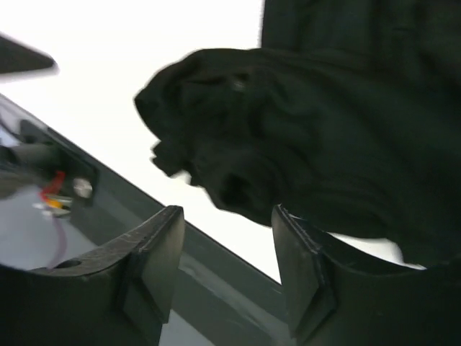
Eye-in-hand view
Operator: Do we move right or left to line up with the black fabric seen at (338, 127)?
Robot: right
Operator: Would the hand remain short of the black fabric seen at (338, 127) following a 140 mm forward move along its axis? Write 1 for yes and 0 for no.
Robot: 0
